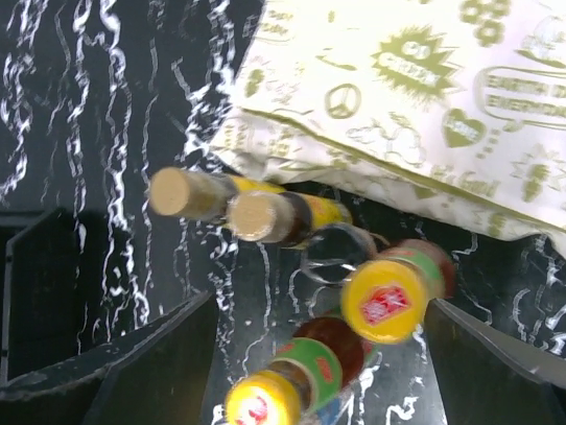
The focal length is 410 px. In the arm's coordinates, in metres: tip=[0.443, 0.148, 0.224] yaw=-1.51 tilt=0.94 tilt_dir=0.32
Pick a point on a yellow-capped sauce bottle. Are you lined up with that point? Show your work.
Yellow-capped sauce bottle: pixel (179, 191)
Where the gripper would land if it went straight down: (401, 282)
Gap right in the picture ≈ -0.104 m
Gap up in the picture ≈ 0.057 m
Picture right, in the arm's axes = (cos(yaw), sin(yaw)) = (cos(-1.51), sin(-1.51)) = (0.061, -0.998)
Picture up, in the arm's axes = (-sin(yaw), cos(yaw)) = (0.998, 0.061)
Move = gap right * picture right + gap up * picture up = -0.104 * (0.061, -0.998) + 0.057 * (0.998, 0.061) = (0.051, 0.107) m
New position = tip + move = (0.443, 0.148) + (0.051, 0.107) = (0.494, 0.255) m
Distance to move = sqrt(0.051^2 + 0.107^2) = 0.119 m
Lined up (within 0.02 m)? 0.119 >= 0.02, so no
